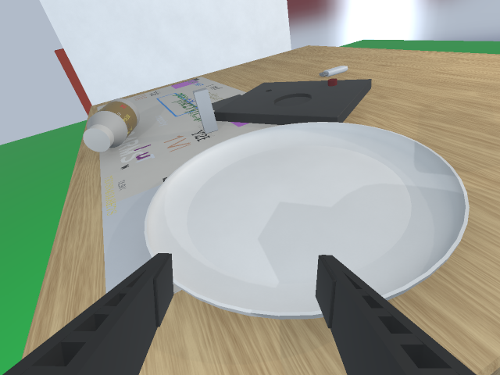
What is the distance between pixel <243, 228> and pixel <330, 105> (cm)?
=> 20
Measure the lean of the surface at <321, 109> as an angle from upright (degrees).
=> 90
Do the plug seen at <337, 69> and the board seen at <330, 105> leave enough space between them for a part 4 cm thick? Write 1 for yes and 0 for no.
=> 1
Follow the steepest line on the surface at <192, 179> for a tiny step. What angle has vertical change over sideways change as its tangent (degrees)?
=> 18
